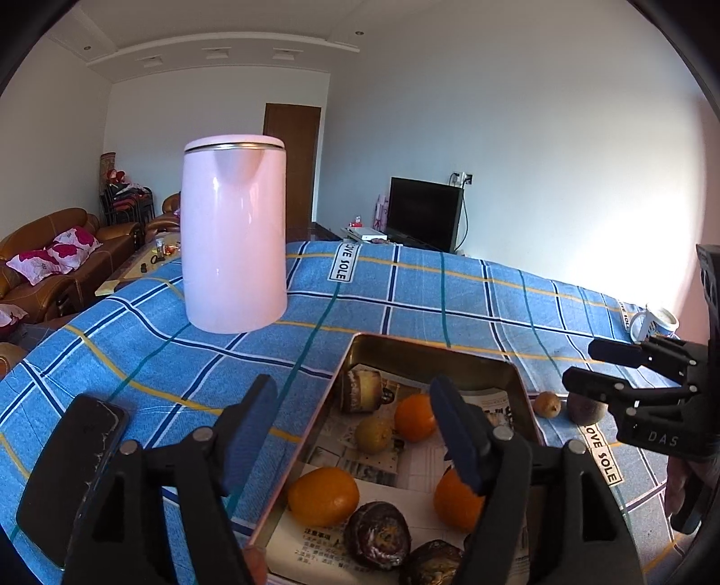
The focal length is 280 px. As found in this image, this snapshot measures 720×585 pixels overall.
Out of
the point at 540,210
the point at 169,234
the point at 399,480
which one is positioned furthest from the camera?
the point at 169,234

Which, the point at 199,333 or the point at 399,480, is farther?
the point at 199,333

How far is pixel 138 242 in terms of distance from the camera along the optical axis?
2.48 meters

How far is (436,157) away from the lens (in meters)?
1.77

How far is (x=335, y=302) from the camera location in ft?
1.25

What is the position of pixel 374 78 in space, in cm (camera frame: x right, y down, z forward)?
(24.2, -254.4, 226.5)

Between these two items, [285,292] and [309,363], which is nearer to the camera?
[309,363]

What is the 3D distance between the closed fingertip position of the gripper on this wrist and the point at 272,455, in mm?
93

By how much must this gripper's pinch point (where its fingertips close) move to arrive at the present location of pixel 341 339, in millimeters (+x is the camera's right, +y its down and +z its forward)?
(-11, 0, 173)

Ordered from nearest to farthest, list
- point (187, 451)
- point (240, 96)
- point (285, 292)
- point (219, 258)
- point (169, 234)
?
point (187, 451), point (219, 258), point (285, 292), point (169, 234), point (240, 96)

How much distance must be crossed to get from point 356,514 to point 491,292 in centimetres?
38.9

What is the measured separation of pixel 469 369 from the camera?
227mm

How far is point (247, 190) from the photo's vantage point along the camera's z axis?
0.24m

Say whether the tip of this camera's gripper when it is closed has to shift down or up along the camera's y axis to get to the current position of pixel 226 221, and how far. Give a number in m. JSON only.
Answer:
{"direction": "up", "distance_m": 0.121}

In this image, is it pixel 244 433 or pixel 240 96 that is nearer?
pixel 244 433

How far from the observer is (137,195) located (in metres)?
2.57

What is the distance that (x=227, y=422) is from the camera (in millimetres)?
78

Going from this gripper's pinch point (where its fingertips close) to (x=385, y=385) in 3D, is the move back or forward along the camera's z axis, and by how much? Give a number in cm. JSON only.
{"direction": "forward", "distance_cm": 10.9}

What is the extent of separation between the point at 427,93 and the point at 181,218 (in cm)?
230.7

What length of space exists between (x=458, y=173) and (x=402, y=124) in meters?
0.90

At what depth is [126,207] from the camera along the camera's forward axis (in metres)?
2.42

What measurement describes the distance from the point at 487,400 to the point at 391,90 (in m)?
2.90

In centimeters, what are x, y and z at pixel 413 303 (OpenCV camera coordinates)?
(8.7, -0.6, 38.8)

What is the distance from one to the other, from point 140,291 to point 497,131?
182.4 cm

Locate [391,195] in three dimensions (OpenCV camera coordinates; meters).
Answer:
(0.313, -0.906, 2.075)

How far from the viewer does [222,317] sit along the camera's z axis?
0.28 metres

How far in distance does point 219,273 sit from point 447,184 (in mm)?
1884
